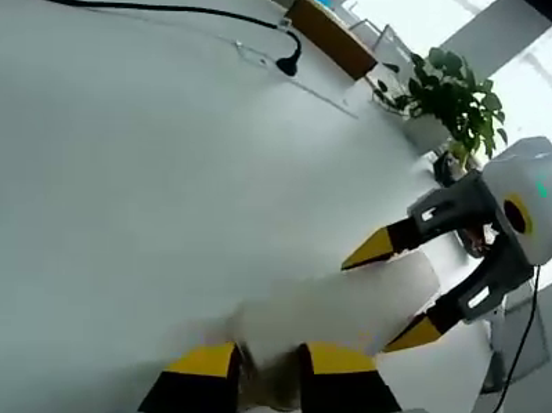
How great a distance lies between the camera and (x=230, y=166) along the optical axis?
9.12 inches

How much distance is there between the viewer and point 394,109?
781mm

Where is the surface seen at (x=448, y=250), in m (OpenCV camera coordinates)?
(0.359, 0.091, 0.526)

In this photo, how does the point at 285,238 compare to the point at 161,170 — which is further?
the point at 285,238

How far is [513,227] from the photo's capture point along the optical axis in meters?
0.13

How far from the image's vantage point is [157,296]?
0.14 metres

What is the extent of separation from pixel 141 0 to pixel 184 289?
1.247ft

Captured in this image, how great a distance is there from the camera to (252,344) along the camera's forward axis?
111 millimetres

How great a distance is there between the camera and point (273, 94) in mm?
359

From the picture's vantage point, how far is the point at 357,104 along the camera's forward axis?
63.0 cm

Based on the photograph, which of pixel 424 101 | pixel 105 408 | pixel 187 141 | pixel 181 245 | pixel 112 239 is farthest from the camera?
pixel 424 101

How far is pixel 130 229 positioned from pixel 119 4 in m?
0.27

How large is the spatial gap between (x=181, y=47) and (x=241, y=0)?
0.44 m

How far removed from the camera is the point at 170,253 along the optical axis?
0.517 feet

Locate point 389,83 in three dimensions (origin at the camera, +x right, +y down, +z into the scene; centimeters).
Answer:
(33.9, -37.2, 77.8)

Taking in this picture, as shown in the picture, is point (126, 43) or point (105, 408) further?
point (126, 43)

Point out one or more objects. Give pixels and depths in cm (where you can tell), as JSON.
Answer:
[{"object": "black power cable", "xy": [112, 4]}, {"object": "cream cutlery case lid", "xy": [334, 305], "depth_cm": 15.6}, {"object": "cardboard box", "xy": [336, 32], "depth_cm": 71.9}]

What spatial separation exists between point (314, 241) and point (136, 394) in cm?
18.5
